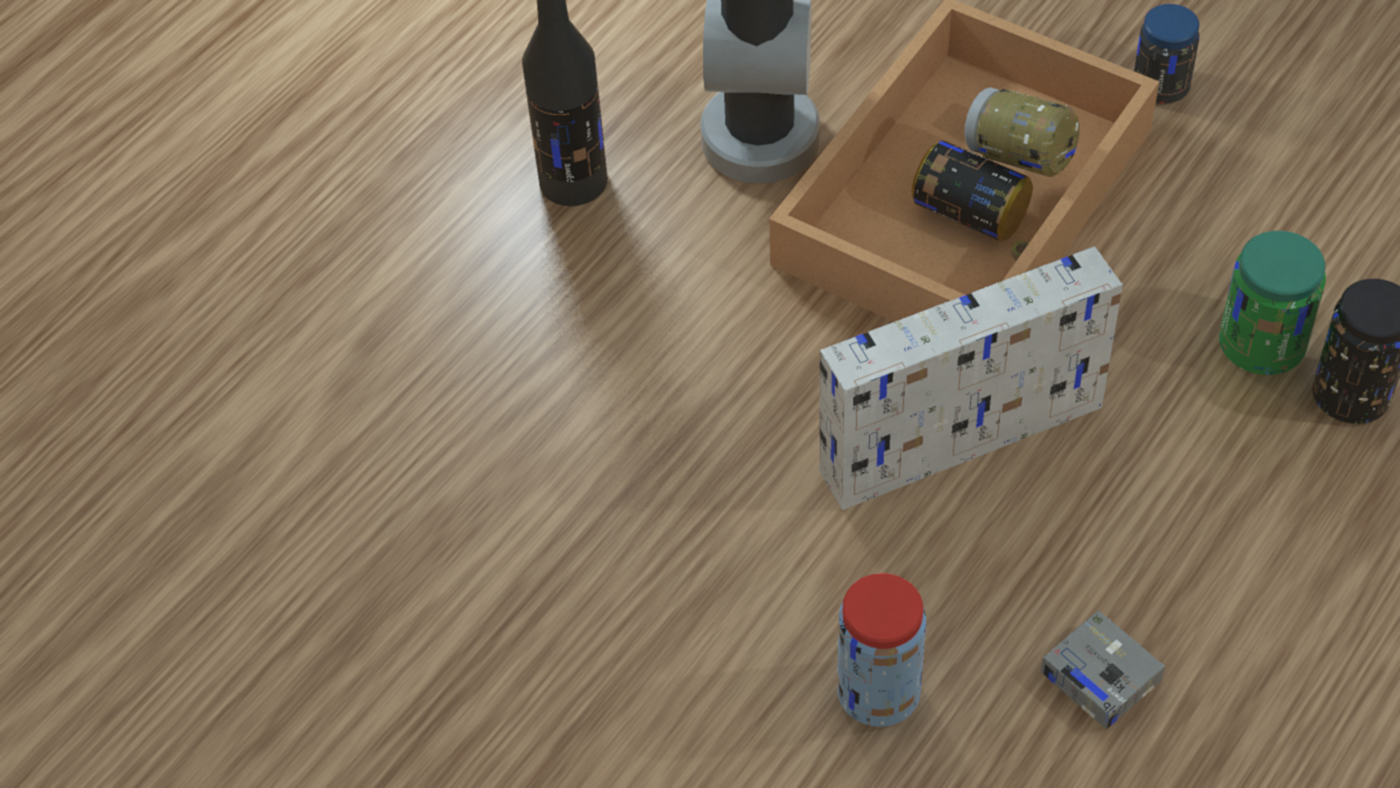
In three-dimensional space, how far apart are the jar seen at x=1022, y=131 and the surface at x=507, y=744? Measure in m. Tell me briefly.
=> ~0.82 m
What's the depth of the surface at x=903, y=265 in this frame? Measure in m. Tell me briefly.
=> It's about 2.44 m away.
Let me check the distance from the surface at x=1041, y=59 to the surface at x=1046, y=142. Measure in m. Tell me briefly.
=> About 0.21 m.
The surface at x=1114, y=664 from the surface at x=877, y=446, distance? Measure in m. Tell me briefly.
=> My estimate is 0.30 m.
Give me the depth of the jar seen at x=1022, y=131. Measure in m. Tell me briefly.
=> That's 2.38 m.
Please estimate how far the surface at x=941, y=270 lies from the surface at x=903, y=265. Measure in m. Tell me briefly.
=> It comes to 0.04 m.
Distance of the surface at x=1041, y=59 from the lens? Measure in m. Tell me briefly.
=> It's roughly 2.54 m from the lens.
